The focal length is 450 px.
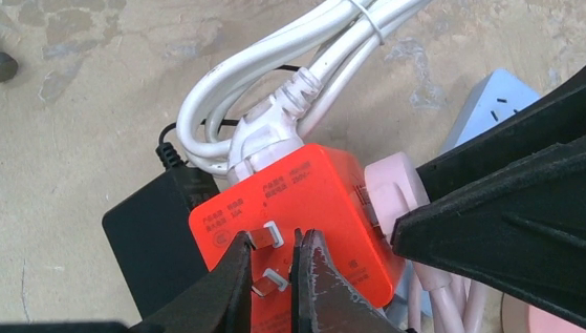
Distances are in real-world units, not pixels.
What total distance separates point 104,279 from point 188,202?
0.341 feet

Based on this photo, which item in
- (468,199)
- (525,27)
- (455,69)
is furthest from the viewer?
(525,27)

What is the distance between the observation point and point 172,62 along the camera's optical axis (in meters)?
0.290

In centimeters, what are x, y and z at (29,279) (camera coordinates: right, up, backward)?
(-14.2, -6.1, -24.7)

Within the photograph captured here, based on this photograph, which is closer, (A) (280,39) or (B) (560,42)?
(A) (280,39)

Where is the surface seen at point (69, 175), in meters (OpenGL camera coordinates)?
(-0.129, -0.005, -0.262)

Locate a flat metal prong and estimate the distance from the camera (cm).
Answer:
(272, 234), 15.7 cm

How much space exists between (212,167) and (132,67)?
134mm

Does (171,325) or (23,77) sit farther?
(23,77)

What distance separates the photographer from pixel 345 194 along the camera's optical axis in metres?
0.153

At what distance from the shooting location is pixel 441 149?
31.3 centimetres

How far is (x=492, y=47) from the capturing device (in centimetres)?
34.3

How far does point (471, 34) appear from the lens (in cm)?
34.2

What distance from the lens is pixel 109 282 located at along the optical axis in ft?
0.834

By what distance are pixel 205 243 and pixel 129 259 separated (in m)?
0.041

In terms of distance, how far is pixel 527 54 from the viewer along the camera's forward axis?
0.348m

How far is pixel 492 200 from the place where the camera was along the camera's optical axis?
0.435ft

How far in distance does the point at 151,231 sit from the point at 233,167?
44mm
